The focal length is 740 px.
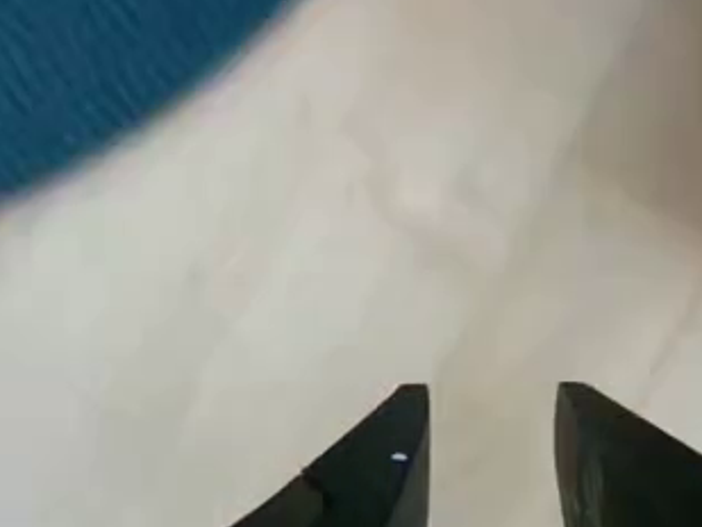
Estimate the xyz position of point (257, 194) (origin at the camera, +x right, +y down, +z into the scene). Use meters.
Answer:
(-0.021, -0.016, 0.170)

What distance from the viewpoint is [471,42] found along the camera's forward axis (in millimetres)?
177

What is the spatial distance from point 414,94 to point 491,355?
6.4 cm

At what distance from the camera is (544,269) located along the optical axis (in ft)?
0.557

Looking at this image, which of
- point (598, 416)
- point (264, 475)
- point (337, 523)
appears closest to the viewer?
point (337, 523)

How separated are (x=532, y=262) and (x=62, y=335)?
10.7cm

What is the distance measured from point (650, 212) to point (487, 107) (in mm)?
47

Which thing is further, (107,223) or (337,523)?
(107,223)

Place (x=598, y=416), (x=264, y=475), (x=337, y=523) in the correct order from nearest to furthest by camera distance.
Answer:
(x=337, y=523)
(x=598, y=416)
(x=264, y=475)

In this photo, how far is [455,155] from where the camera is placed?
0.173 meters

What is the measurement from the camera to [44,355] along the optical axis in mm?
164

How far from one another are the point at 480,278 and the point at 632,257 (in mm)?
37

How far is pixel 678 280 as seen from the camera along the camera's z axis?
0.170 metres

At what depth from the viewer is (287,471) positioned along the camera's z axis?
0.531ft

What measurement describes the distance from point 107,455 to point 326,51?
104 mm

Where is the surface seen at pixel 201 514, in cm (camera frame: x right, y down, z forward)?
(-3.2, 5.5, 16.0)

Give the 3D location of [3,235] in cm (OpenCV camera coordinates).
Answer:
(-7.6, -0.6, 16.7)

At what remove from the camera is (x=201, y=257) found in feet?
0.551

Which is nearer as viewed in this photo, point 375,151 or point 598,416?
point 598,416

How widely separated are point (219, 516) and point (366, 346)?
0.161 feet

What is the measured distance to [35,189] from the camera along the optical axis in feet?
0.554

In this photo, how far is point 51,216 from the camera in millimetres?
168

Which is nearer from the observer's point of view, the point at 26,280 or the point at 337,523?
the point at 337,523
